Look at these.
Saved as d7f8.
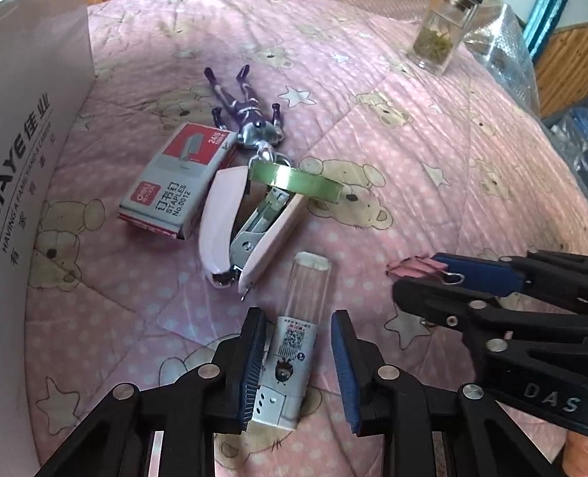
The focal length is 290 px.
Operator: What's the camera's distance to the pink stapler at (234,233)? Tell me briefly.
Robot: Its depth is about 0.12 metres.
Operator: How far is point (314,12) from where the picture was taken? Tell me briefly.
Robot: Roughly 0.37 metres.
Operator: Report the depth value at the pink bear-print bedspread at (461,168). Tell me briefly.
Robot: Estimated at 0.22 metres.
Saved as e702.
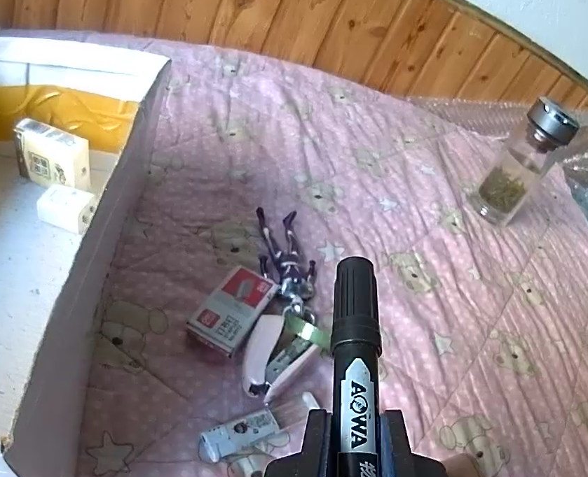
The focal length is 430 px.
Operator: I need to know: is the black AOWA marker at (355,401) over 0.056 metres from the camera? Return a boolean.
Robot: True
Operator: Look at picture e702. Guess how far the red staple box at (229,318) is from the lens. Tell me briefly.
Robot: The red staple box at (229,318) sits about 0.29 metres away.
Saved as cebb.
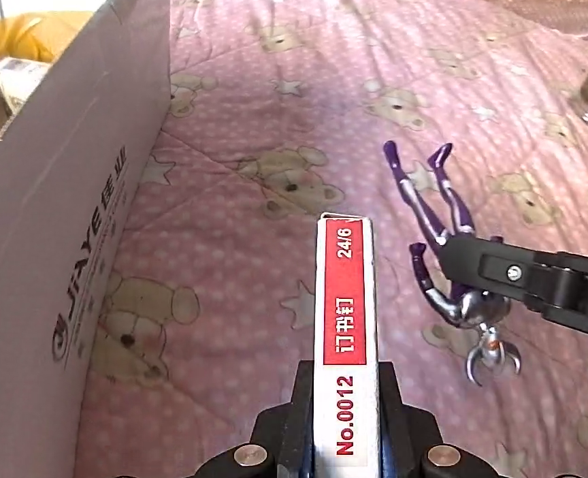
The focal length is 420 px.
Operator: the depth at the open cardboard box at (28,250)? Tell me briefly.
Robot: I'd say 0.10 metres.
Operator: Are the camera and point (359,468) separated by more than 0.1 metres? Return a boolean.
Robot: False
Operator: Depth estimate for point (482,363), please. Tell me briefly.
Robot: Its depth is about 0.20 metres.
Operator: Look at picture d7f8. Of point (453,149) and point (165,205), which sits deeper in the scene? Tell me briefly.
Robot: I'd go with point (453,149).
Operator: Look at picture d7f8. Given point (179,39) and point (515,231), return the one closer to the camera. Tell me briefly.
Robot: Point (515,231) is closest.
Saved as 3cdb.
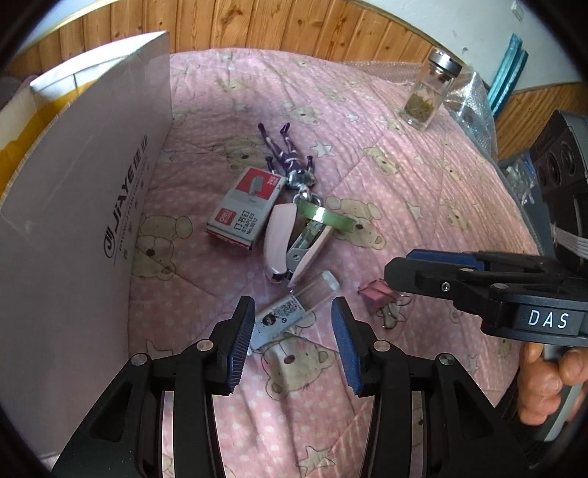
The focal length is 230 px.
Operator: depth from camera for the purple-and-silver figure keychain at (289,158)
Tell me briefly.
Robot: 0.21 metres.
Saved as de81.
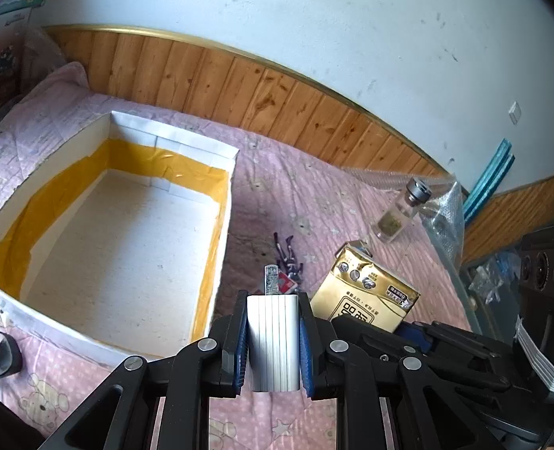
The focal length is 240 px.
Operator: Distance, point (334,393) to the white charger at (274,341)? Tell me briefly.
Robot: About 0.03 metres.
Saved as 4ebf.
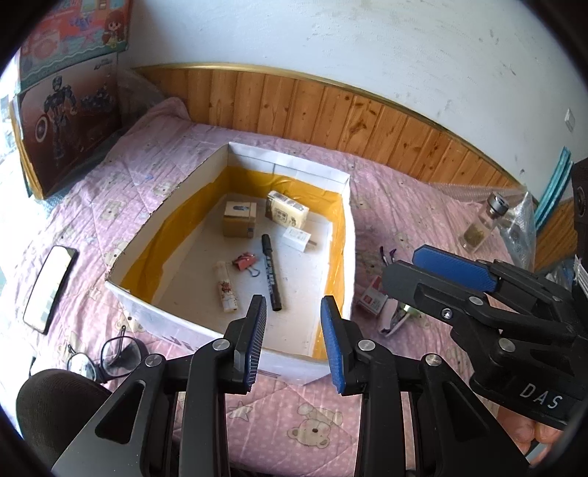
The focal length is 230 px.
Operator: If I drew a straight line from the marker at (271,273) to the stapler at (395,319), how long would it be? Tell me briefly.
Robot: It comes to 0.20 metres.
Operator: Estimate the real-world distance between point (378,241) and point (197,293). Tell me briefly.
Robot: Just about 0.35 metres.
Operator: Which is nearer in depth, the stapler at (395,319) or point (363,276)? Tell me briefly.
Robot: It looks like the stapler at (395,319) is nearer.
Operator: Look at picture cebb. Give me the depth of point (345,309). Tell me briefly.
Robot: About 0.10 metres.
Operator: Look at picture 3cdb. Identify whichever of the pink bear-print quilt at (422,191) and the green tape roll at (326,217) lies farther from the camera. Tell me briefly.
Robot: I think the pink bear-print quilt.
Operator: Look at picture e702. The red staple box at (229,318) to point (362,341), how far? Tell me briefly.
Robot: approx 0.18 metres
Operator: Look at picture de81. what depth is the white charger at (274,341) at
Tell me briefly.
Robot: Somewhere near 0.09 metres.
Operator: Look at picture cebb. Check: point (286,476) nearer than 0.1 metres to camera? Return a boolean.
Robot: True
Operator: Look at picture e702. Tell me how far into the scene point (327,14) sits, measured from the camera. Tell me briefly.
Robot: 0.64 metres.
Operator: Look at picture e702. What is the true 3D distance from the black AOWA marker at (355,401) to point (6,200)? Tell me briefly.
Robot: Close to 0.35 metres.
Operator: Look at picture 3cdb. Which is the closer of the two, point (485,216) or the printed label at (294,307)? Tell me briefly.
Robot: The printed label at (294,307) is the nearer one.
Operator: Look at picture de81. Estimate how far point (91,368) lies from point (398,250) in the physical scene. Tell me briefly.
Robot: Somewhere around 0.70 metres.
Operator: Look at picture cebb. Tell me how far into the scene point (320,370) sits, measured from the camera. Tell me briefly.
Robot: It's 0.09 metres away.
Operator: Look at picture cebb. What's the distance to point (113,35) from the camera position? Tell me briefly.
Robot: Its depth is about 0.15 metres.
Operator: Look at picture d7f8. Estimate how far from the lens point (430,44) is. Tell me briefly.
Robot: Point (430,44) sits about 0.33 metres away.
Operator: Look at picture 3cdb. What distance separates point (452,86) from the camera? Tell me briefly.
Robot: Depth: 0.28 metres.
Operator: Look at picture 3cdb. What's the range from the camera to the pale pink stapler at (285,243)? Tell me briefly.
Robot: I'd estimate 0.15 metres.
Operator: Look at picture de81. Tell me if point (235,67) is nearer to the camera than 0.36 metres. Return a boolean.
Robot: False
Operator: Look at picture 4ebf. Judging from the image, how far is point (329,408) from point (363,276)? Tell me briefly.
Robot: Roughly 0.22 metres in a straight line.
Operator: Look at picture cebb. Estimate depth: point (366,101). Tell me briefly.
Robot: The depth is 0.31 metres.
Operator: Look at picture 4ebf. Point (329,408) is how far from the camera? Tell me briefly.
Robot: About 0.22 metres.
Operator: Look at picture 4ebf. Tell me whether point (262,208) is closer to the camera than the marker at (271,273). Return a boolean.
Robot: False
